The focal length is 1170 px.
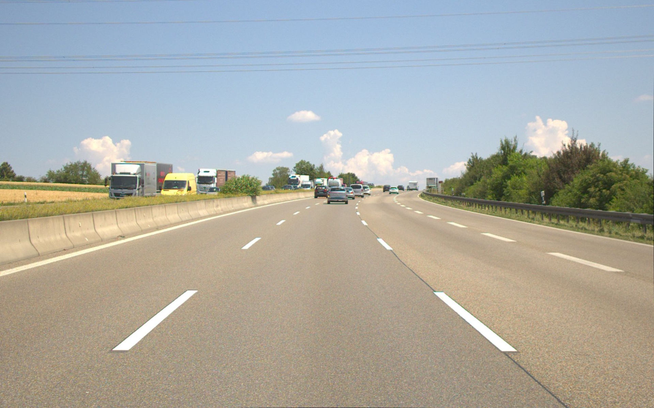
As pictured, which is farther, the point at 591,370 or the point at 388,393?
the point at 591,370

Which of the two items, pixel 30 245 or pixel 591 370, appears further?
pixel 30 245

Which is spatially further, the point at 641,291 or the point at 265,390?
the point at 641,291

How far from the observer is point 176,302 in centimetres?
1544

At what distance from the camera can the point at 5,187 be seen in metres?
39.6

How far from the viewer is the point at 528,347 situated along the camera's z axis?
11.4 m

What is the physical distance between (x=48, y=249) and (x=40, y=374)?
16.0m

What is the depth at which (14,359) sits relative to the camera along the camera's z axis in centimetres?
1019

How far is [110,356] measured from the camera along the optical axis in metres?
10.4

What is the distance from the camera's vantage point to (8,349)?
10.8 metres

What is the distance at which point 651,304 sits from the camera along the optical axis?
15.9 m

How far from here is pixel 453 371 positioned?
9847 millimetres

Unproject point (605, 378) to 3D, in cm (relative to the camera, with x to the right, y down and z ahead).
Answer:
(228, 145, 950)

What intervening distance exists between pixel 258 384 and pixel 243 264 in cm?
1399

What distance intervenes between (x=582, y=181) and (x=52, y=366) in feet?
197

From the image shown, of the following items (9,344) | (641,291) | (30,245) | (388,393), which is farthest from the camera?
(30,245)

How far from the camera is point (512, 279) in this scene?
19.8 m

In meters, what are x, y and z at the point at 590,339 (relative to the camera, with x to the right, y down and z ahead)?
(2.74, 1.44, 12.04)

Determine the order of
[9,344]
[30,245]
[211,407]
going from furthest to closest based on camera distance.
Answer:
[30,245] → [9,344] → [211,407]

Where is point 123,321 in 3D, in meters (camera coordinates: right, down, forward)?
(-2.26, 1.36, 13.12)

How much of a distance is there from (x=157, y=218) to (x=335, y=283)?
23314 mm

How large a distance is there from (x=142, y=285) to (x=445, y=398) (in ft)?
33.4

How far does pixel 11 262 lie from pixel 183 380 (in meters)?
13.5
